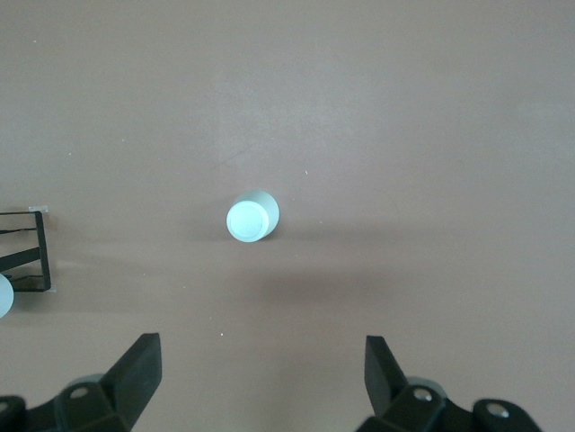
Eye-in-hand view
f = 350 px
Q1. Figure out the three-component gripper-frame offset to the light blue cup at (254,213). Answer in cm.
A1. 3.2 cm left, 3.1 cm up, 29.4 cm forward

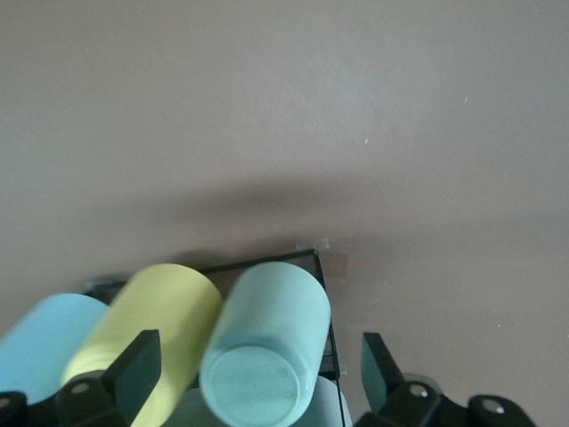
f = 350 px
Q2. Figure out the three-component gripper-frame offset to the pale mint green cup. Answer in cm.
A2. 0.2 cm left, 1.5 cm down, 0.9 cm forward

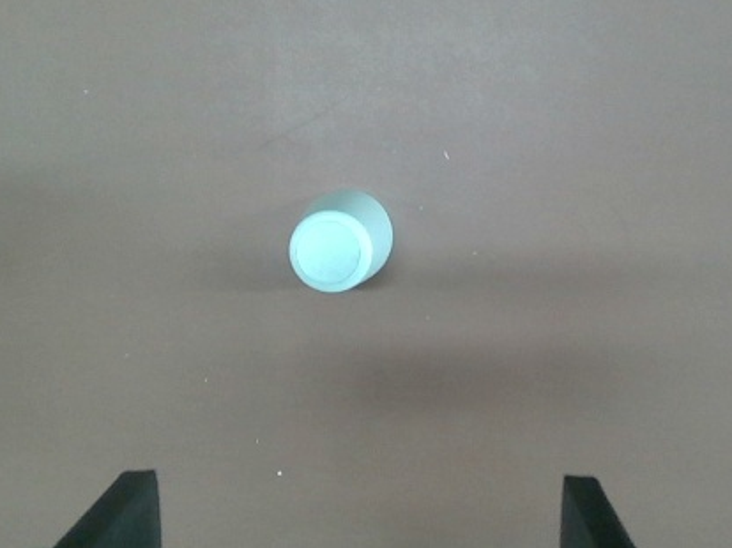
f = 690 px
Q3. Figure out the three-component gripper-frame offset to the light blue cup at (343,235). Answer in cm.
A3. 3.2 cm left, 3.0 cm up, 29.8 cm forward

